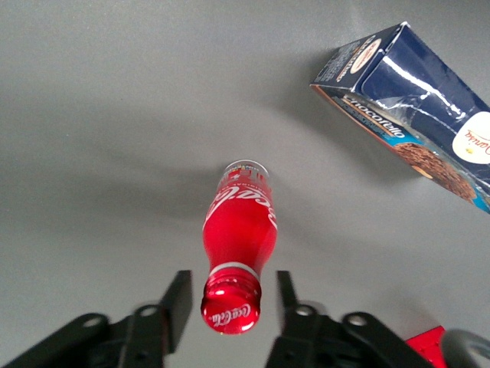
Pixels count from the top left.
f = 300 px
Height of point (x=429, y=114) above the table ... 12.6cm.
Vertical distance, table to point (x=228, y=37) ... 0.0cm.
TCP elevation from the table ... 16.5cm.
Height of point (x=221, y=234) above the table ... 13.4cm.
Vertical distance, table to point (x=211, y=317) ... 18.5cm.
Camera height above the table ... 29.5cm.
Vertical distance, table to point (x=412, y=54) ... 12.3cm.
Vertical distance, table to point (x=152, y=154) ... 0.0cm.
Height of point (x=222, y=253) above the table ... 15.0cm.
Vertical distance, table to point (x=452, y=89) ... 12.6cm.
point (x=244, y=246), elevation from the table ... 14.5cm.
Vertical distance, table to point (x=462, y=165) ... 12.0cm.
